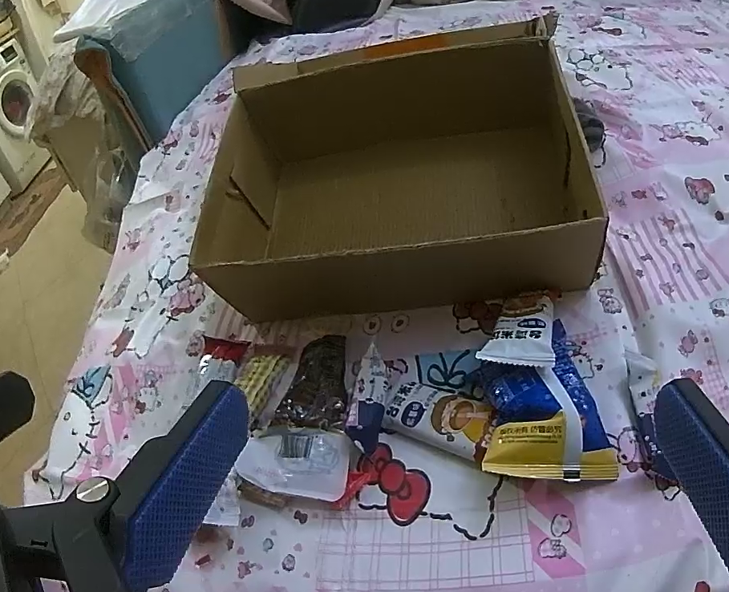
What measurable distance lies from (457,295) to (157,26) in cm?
68.3

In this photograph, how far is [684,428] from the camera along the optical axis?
3.39 inches

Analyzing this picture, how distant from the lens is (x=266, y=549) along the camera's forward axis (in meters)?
0.27

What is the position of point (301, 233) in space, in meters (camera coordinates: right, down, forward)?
(-0.058, -0.056, 0.448)

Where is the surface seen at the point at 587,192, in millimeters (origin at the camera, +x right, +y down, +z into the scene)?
(147, -68, 300)

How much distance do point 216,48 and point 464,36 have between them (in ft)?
2.11

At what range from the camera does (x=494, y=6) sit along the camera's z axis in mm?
855

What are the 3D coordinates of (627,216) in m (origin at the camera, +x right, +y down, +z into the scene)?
(0.221, -0.064, 0.372)

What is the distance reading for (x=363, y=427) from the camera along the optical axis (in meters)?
0.29

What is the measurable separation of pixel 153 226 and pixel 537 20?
503mm

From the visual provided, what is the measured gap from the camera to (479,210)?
40.3 centimetres

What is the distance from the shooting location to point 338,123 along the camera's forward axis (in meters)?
0.44

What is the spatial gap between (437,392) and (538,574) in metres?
0.13

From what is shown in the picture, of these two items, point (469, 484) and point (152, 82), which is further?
point (152, 82)

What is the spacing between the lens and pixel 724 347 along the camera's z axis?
0.26 metres

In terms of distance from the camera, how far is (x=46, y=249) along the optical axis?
68.26 inches

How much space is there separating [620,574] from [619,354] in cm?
15.0

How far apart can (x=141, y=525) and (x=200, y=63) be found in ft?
3.15

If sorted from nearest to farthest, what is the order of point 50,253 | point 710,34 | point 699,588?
point 699,588 < point 710,34 < point 50,253

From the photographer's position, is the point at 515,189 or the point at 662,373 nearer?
the point at 662,373

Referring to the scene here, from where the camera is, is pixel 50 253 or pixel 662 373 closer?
pixel 662 373

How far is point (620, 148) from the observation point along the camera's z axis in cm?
42.3

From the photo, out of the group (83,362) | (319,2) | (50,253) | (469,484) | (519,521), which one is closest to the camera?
(519,521)
